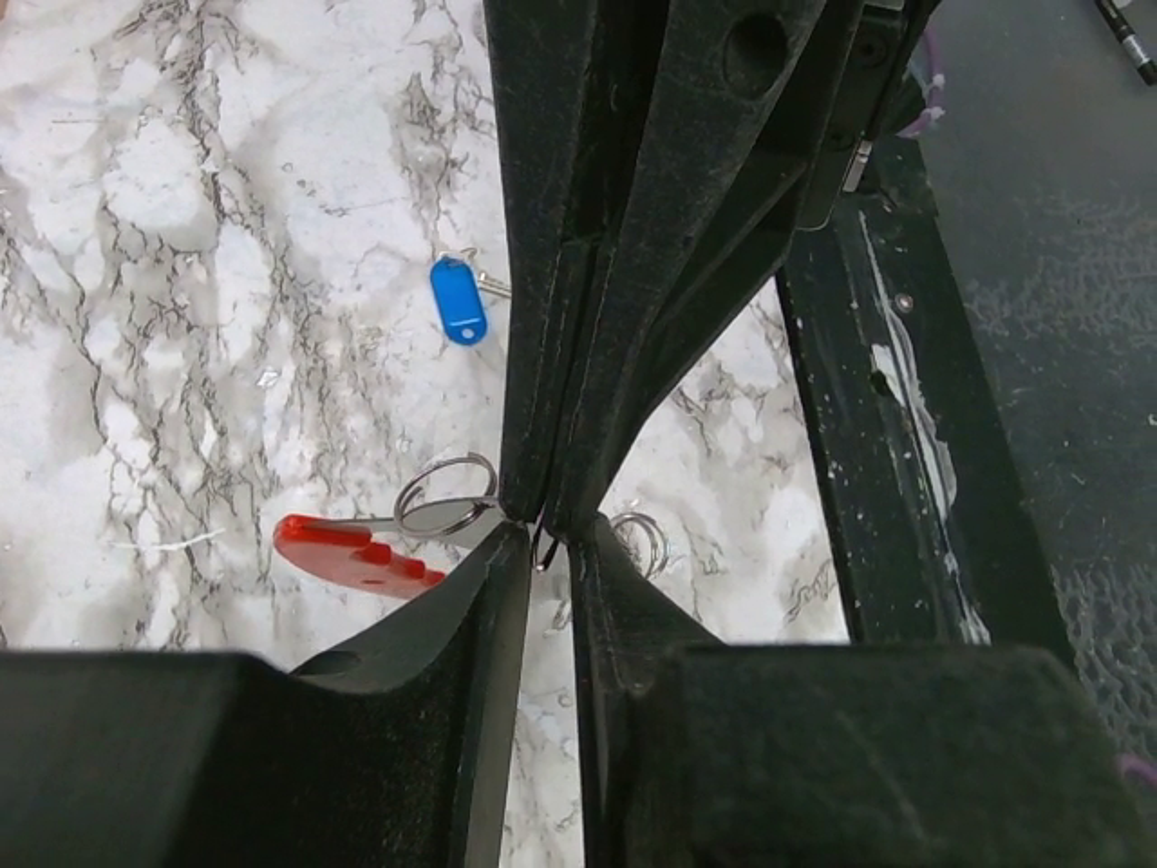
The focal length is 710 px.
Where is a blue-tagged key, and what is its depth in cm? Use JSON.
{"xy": [452, 279], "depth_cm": 36.0}
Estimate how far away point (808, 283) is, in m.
0.424
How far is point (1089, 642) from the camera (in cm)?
38.0
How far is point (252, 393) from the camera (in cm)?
32.0
